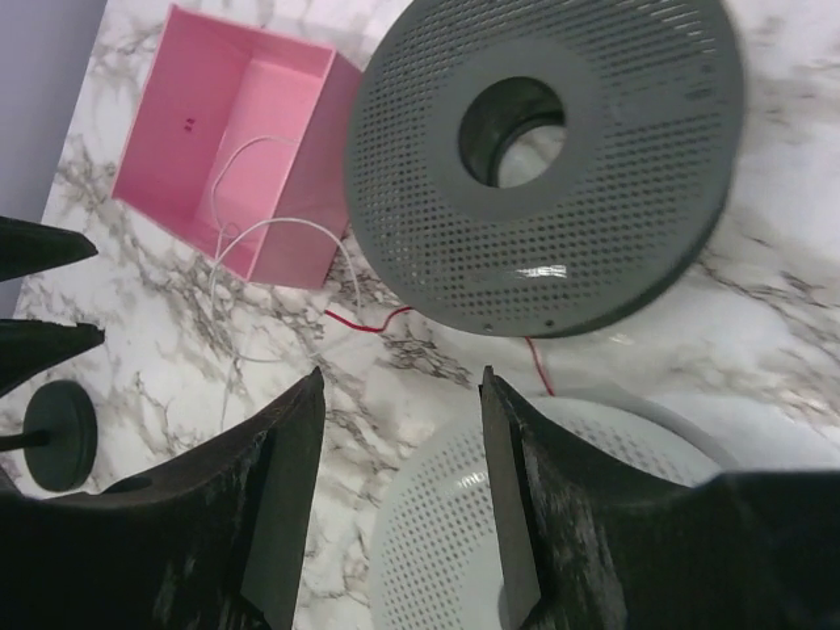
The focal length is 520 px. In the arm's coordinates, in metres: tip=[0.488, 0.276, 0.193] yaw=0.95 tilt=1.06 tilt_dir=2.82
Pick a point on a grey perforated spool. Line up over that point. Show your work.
Grey perforated spool: at (555, 255)
Spot straight below the gripper: (553, 380)
Error right in the picture ~ 0.021 m
Error up in the picture ~ 0.057 m
Picture right, in the arm's axes = (cos(yaw), sin(yaw)) = (cos(0.95), sin(0.95)) = (0.582, 0.813)
Picture up, in the arm's axes = (-sin(yaw), cos(yaw)) = (-0.813, 0.582)
Move = error right * picture right + error up * picture up = 0.021 * (0.582, 0.813) + 0.057 * (-0.813, 0.582) = (-0.034, 0.050) m
New position = tip + move = (0.488, 0.276) + (-0.034, 0.050) = (0.454, 0.326) m
Distance to move = sqrt((-0.034)**2 + 0.050**2) = 0.060 m
Already lined up (within 0.02 m)? 0.060 >= 0.02, so no
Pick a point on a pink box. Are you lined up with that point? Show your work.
Pink box: at (229, 84)
Spot straight below the gripper: (553, 380)
Error right in the picture ~ -0.251 m
Error up in the picture ~ 0.245 m
Picture right, in the arm's axes = (cos(yaw), sin(yaw)) = (cos(0.95), sin(0.95)) = (0.582, 0.813)
Picture up, in the arm's axes = (-sin(yaw), cos(yaw)) = (-0.813, 0.582)
Move = error right * picture right + error up * picture up = -0.251 * (0.582, 0.813) + 0.245 * (-0.813, 0.582) = (-0.345, -0.061) m
New position = tip + move = (0.488, 0.276) + (-0.345, -0.061) = (0.143, 0.215) m
Distance to move = sqrt((-0.345)**2 + (-0.061)**2) = 0.350 m
Lined up (within 0.02 m)? 0.350 >= 0.02, so no
